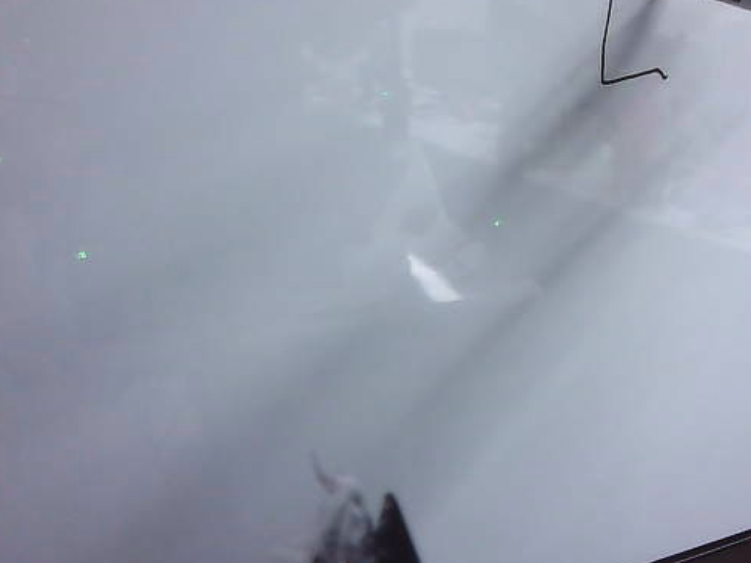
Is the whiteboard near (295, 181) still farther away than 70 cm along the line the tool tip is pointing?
No.
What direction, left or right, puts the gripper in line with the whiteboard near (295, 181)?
It's left for the whiteboard near (295, 181).
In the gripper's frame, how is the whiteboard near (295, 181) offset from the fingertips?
You'd move 7.6 cm left, 8.7 cm down and 30.7 cm forward.
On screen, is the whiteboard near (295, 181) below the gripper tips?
No.
